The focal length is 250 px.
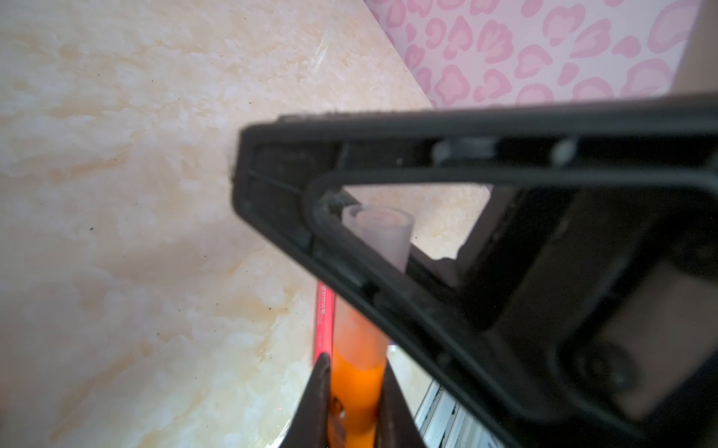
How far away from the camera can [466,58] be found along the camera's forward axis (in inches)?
24.07

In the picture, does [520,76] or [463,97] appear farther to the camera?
[463,97]

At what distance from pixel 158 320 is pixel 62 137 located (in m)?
0.158

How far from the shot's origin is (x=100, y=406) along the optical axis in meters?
0.159

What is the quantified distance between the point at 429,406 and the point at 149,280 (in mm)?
310

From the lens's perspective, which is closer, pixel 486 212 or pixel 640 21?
pixel 486 212

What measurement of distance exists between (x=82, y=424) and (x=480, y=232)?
243mm

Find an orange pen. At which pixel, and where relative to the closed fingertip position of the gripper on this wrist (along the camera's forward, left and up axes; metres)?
[355,392], offset (-0.028, -0.002, 0.009)

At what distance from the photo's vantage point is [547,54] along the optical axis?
525 millimetres

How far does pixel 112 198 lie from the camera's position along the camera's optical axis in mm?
204

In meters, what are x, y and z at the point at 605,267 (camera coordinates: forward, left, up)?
(0.040, -0.041, -0.007)

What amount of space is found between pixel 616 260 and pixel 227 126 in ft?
1.070

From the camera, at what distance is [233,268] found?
233 mm

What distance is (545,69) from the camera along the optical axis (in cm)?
53.5

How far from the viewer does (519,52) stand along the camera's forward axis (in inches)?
21.64

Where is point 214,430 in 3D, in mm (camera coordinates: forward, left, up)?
(184, 99, -142)

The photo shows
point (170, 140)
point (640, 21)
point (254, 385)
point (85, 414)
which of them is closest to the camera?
point (85, 414)

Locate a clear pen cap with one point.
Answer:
[383,232]

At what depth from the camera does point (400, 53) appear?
699 millimetres
